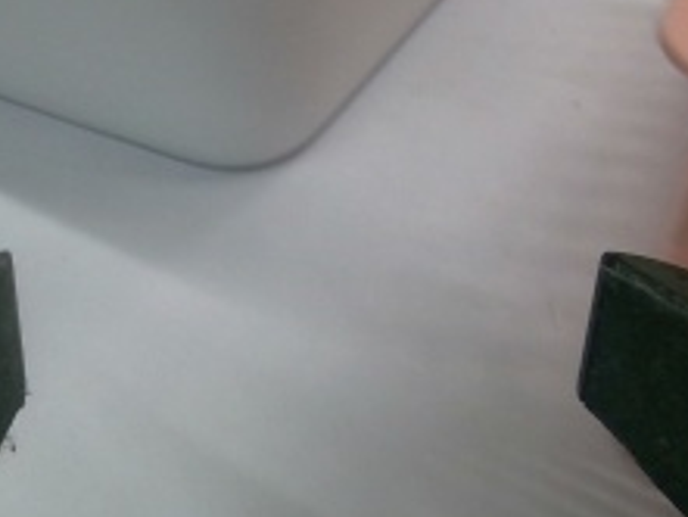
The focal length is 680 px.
| the surface at (222, 228) camera depth | 18.5 cm |
| the surface at (499, 73) or the surface at (150, 94) nearer camera | the surface at (150, 94) |
| the surface at (642, 241) camera depth | 18.1 cm |
| depth to the surface at (549, 54) | 24.3 cm |
| the surface at (228, 309) observed depth | 16.6 cm |
